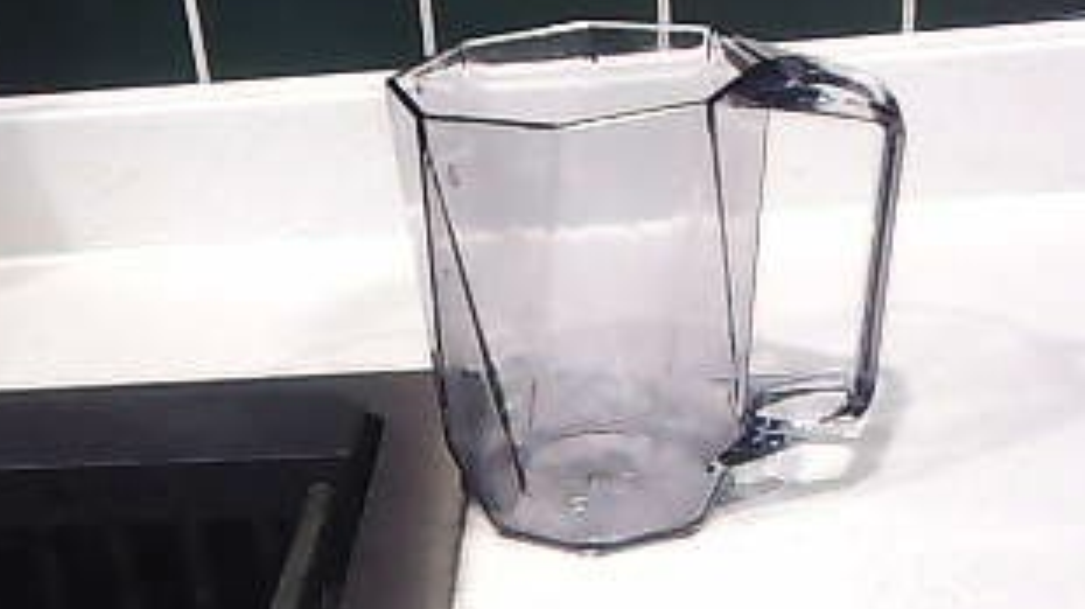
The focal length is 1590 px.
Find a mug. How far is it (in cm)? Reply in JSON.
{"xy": [624, 274], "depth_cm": 32.2}
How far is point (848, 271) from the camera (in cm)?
48.2
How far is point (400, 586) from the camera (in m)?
0.339
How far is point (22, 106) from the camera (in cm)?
53.4
